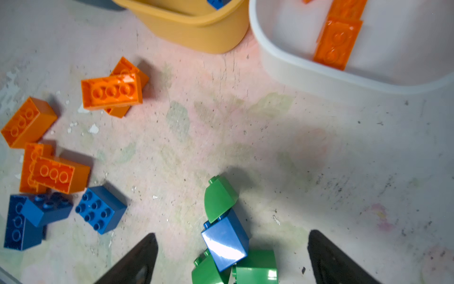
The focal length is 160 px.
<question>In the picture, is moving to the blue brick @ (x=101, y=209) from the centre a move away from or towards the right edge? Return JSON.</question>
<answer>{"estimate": "away from"}</answer>
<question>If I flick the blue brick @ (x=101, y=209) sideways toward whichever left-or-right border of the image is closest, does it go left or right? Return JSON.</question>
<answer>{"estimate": "left"}</answer>
